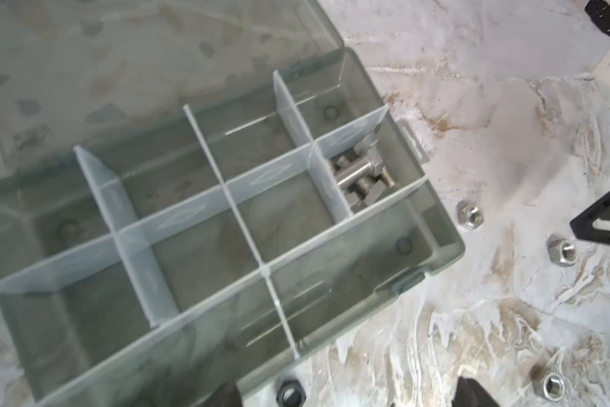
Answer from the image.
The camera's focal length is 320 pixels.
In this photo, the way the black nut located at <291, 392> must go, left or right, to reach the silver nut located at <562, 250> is right.
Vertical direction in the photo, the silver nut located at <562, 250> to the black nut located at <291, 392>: down.
